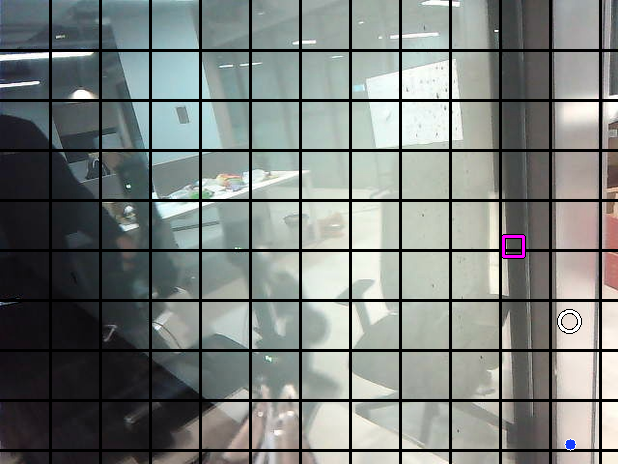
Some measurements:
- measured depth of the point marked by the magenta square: 71.6 cm
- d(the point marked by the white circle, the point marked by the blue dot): 27.6 cm
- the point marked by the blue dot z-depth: 85.1 cm
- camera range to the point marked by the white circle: 76.4 cm
